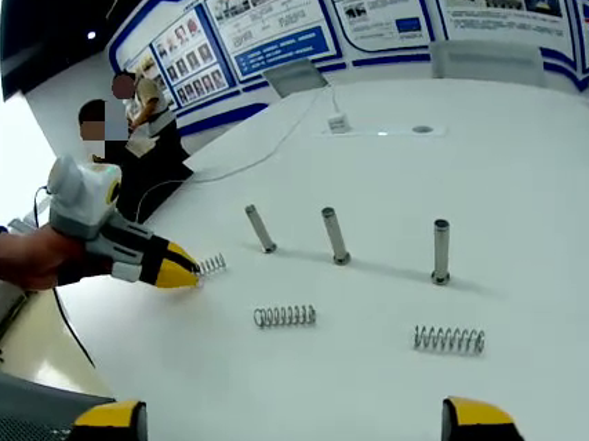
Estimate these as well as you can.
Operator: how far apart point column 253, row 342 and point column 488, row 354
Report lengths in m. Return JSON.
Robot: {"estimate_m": 0.186}
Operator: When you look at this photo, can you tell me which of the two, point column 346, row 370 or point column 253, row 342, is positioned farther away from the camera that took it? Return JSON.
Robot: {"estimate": "point column 253, row 342"}
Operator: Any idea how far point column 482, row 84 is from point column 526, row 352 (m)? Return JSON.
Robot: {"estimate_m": 0.907}
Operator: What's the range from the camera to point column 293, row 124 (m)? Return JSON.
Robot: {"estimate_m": 0.750}
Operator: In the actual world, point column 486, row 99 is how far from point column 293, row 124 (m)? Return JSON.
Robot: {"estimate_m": 0.516}
